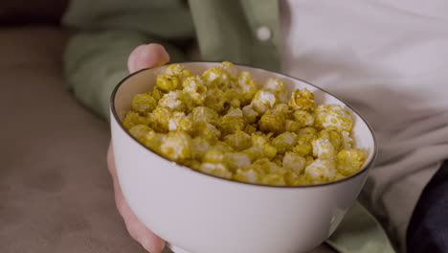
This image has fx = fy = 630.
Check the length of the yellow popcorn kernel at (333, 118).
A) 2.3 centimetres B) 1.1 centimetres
A) 2.3 centimetres
